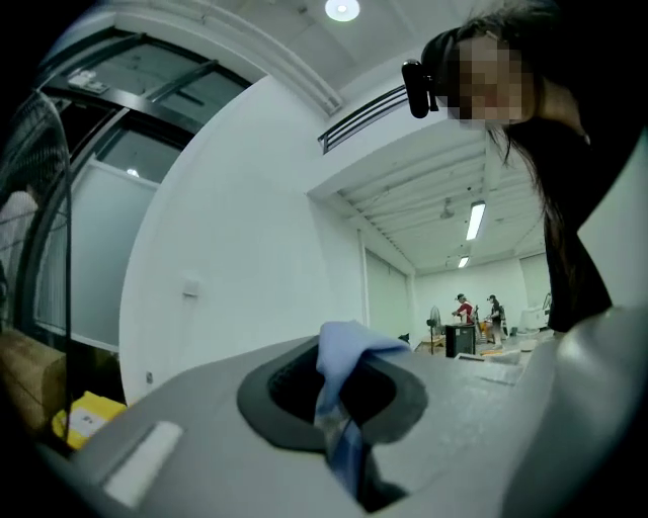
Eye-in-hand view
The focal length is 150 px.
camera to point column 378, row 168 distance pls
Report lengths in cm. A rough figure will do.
125
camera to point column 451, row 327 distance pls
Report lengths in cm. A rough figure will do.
209
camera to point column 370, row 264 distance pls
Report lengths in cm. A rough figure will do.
280
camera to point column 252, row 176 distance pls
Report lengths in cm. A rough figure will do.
111
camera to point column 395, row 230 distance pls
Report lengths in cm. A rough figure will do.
272
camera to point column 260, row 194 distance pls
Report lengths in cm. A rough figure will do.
115
